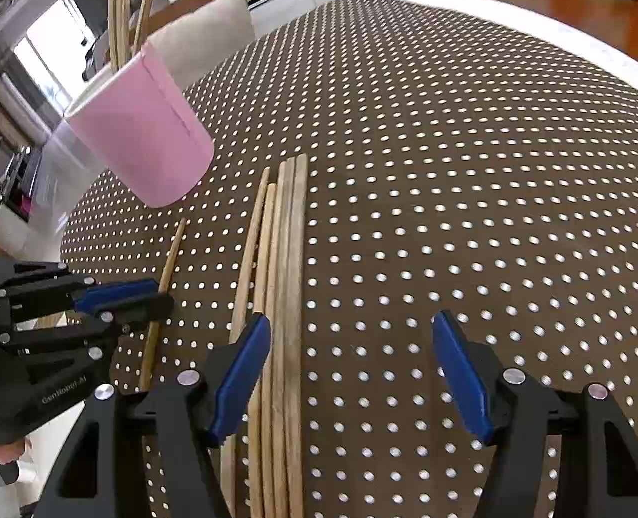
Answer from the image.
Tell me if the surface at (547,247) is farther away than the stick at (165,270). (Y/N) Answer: N
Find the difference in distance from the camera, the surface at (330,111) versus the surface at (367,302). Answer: Around 70 mm
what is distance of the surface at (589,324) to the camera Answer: Around 107 mm
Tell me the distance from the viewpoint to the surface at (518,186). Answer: Around 150 mm
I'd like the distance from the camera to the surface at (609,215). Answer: Around 123 mm
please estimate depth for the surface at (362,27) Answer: Around 279 mm
